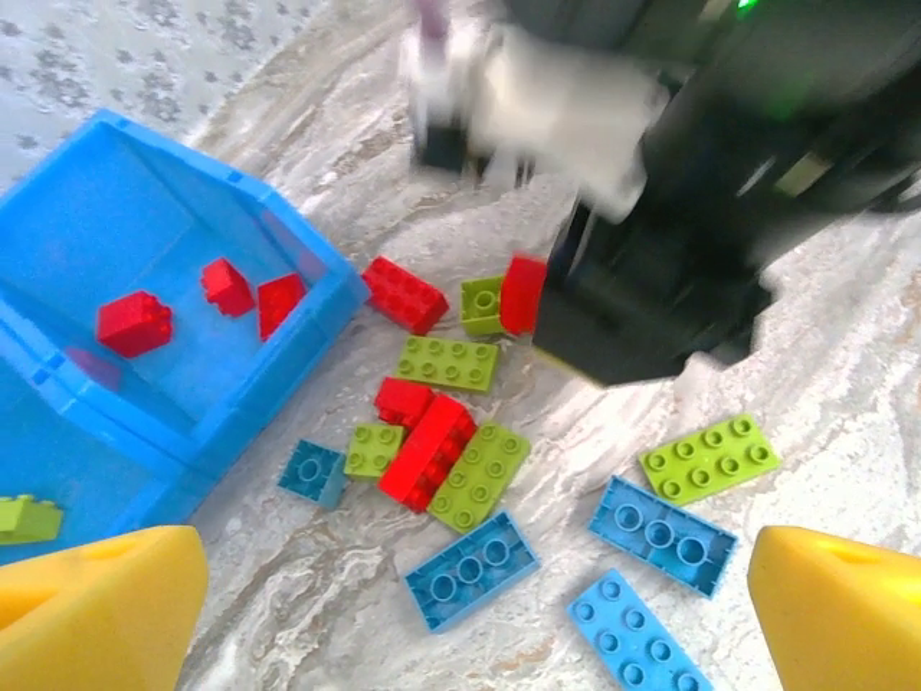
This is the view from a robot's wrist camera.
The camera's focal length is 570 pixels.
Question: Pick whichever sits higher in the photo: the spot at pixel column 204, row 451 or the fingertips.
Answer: The spot at pixel column 204, row 451.

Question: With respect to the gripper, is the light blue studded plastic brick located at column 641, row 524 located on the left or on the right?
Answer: Right.

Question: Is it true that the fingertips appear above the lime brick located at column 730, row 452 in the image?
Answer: No.

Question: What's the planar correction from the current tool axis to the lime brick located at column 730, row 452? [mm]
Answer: Right 135 mm, then down 106 mm.

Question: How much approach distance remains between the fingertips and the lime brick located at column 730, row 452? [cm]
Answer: 17.5 cm.

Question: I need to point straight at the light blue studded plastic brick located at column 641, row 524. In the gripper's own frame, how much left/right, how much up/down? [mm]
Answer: Right 82 mm, then down 127 mm.

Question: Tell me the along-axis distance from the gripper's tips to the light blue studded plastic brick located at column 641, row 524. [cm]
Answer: 14.4 cm.

